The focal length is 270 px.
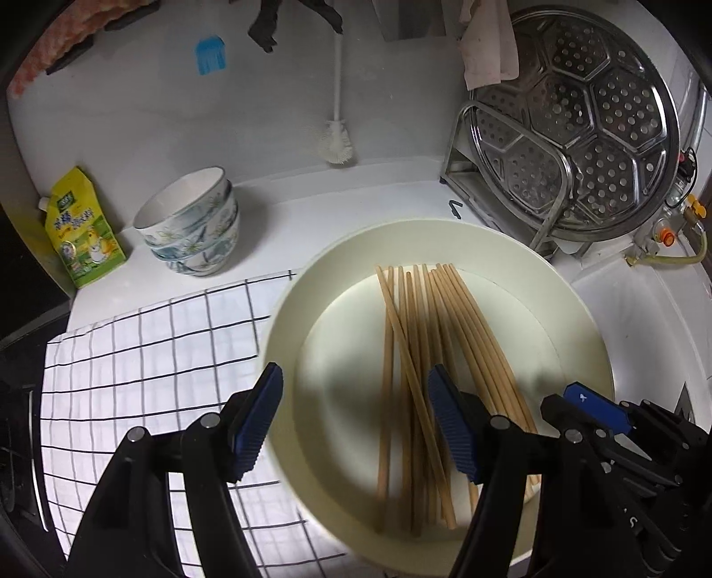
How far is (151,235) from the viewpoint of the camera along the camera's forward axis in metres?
0.203

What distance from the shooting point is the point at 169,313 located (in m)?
0.246

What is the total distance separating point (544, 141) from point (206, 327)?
1.364 feet

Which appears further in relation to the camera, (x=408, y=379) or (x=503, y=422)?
(x=408, y=379)

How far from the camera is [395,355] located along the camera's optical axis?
8.80 inches

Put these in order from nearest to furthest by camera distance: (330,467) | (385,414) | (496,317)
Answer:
(330,467) < (385,414) < (496,317)

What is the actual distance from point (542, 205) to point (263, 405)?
0.345 m

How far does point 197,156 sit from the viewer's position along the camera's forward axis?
10.94 inches

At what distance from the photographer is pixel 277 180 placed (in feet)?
1.143

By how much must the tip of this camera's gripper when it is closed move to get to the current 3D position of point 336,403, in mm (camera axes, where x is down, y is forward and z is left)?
(47, 68, 14)

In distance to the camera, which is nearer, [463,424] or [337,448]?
[463,424]

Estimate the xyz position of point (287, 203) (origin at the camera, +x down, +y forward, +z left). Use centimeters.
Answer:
(-13.8, 37.3, 9.9)

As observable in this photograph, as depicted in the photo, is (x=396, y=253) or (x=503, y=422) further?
(x=396, y=253)

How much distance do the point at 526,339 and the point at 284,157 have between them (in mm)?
370

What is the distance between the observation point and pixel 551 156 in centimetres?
21.8

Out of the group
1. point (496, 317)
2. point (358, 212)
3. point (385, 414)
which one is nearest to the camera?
point (385, 414)

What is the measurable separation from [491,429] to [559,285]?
22.0cm

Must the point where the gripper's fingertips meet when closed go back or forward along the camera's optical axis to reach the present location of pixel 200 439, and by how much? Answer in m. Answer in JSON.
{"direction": "back", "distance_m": 0.068}

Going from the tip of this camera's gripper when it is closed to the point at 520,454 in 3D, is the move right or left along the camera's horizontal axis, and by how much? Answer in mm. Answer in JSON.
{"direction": "right", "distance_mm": 46}

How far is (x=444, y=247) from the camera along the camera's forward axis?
26.0 cm

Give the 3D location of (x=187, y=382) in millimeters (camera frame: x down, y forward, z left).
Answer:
(81, 218, 162)

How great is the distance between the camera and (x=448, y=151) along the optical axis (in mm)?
380

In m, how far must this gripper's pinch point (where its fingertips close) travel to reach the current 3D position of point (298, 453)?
0.090

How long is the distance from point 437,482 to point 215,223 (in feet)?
0.978

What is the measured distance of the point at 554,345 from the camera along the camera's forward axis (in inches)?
9.00

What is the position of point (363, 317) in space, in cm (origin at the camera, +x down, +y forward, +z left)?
(1.7, 24.2, -0.7)

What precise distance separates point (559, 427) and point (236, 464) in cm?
16.0
